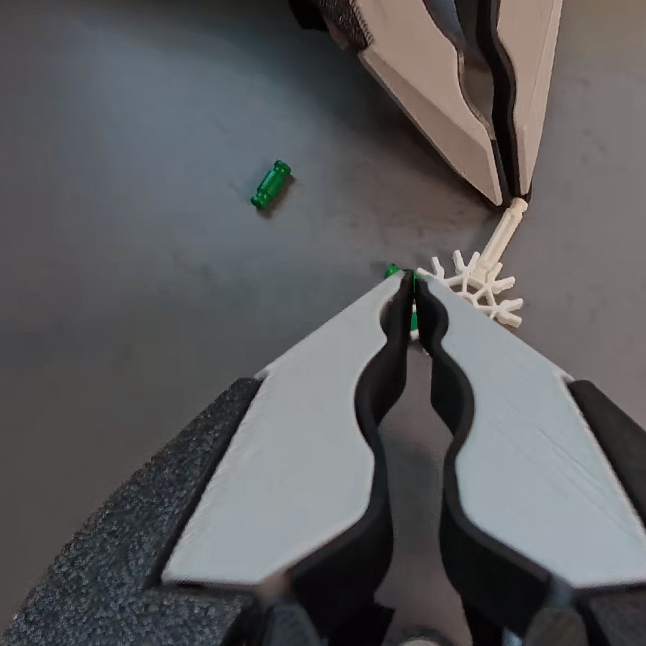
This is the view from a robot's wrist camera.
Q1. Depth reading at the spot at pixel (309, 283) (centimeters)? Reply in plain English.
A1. About 17.9 centimetres from the camera.

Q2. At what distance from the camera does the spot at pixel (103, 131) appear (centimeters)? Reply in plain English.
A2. Depth: 21.1 centimetres.

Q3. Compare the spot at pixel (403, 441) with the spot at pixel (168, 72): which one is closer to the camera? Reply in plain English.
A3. The nearer one is the spot at pixel (403, 441).

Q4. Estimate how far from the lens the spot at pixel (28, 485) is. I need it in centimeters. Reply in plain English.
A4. The spot at pixel (28, 485) sits about 17.6 centimetres away.

